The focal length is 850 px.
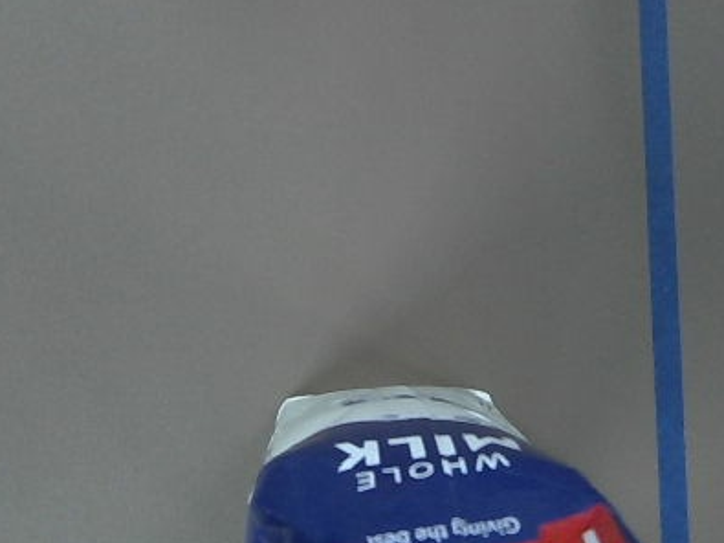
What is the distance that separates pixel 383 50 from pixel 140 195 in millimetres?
103

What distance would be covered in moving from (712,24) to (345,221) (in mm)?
154

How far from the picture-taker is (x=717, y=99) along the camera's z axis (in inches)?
12.10

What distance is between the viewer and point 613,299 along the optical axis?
31.0 centimetres

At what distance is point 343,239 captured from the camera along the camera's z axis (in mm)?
310

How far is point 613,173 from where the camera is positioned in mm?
308

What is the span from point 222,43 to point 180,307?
97 mm

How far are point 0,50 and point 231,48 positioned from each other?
83mm

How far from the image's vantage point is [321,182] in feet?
1.02

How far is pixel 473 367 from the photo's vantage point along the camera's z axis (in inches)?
12.25

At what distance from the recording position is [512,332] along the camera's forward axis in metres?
0.31

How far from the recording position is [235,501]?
313 mm

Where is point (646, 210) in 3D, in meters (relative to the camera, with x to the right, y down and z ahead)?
(0.104, -0.022, 0.309)

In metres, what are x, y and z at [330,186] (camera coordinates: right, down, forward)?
(-0.011, -0.031, 0.310)

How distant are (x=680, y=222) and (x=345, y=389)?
0.14 m

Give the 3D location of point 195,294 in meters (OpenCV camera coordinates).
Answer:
(-0.060, 0.008, 0.311)

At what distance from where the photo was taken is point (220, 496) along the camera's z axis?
12.33 inches

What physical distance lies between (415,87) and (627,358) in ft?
0.41
